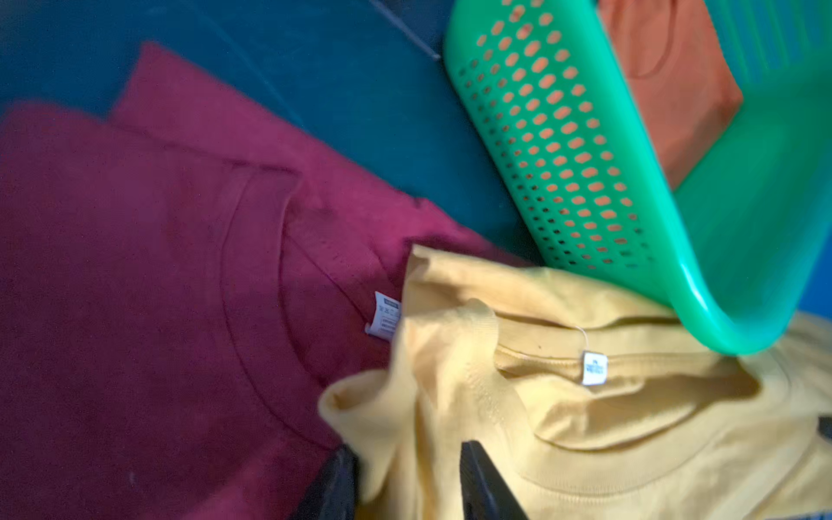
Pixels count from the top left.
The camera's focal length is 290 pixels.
1. What is the projected distance from the fingertips to the label at (388, 307) along the approach direction? Tell me briefly.
Around 56 mm forward.
2. Say the move that gets the fingers lined up with the label at (388, 307). Answer in a sentence.
Move the gripper 12 mm left and 8 mm up.
